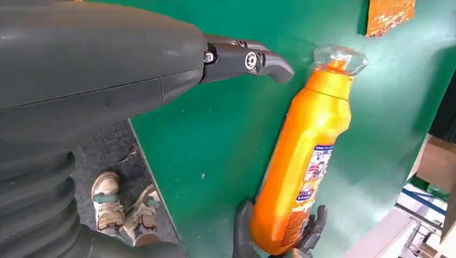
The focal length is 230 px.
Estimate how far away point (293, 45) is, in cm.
27.1
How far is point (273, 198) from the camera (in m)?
0.309
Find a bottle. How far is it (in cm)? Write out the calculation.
Location: (319, 116)
Edges: (278, 138), (329, 158)
Size in pixels = √((329 - 278)² + (158 - 138)²) = 55 px
Physical size ≈ 6.9 cm
Depth = focal length × physical size / size in pixels = 230 × 6.9 / 55 = 28.9 cm
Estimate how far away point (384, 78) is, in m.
0.410
